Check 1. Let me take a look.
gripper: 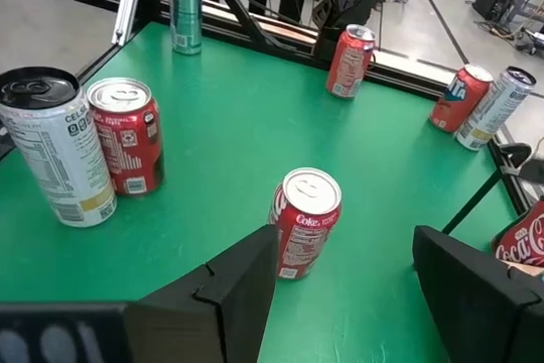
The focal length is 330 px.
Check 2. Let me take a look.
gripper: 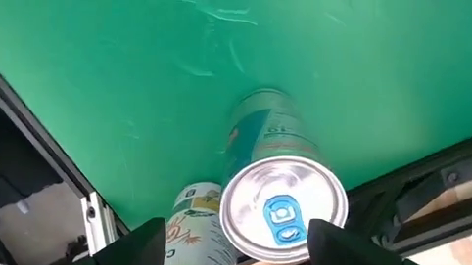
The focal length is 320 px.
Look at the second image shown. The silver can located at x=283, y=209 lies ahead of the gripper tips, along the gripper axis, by 2.2 cm.
